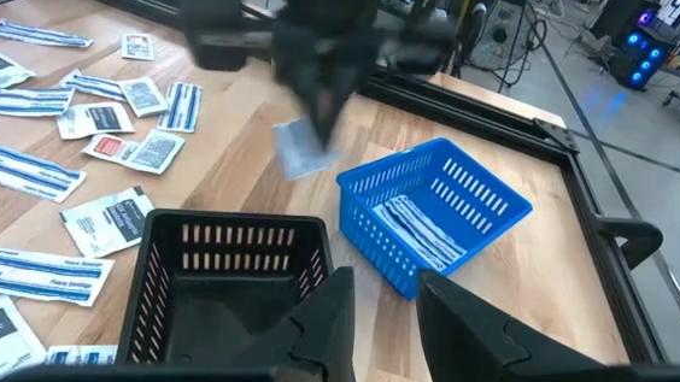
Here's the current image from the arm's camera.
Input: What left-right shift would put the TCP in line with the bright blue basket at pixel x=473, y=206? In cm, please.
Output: 11.3 cm right to line up with the bright blue basket at pixel x=473, y=206.
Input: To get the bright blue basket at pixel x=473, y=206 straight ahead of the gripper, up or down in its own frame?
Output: For pointing at the bright blue basket at pixel x=473, y=206, the required vertical shift in the end effector's frame is down.
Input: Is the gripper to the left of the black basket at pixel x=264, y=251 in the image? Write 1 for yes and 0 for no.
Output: 0
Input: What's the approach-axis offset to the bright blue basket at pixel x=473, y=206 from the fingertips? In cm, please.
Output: Approx. 27.4 cm.
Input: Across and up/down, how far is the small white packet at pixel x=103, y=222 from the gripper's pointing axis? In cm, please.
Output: In gripper coordinates, pointing the fingers straight at the small white packet at pixel x=103, y=222 calls for a shift of 19.3 cm left and 5.0 cm down.
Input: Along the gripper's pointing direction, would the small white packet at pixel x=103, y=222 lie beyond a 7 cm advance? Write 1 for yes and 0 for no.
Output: 1
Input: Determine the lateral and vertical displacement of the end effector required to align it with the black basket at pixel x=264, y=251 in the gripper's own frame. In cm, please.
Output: Aligning the claw with the black basket at pixel x=264, y=251 in the gripper's own frame takes 7.1 cm left and 6.6 cm down.
